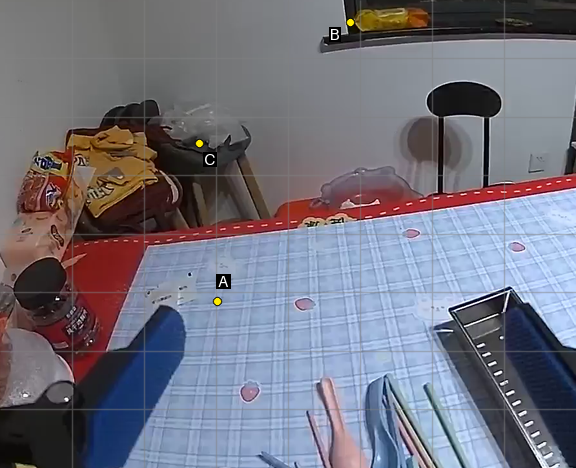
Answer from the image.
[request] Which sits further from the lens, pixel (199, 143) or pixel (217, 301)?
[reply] pixel (199, 143)
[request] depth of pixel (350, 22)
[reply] ~119.8 cm
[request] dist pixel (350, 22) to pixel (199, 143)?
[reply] ~64.8 cm
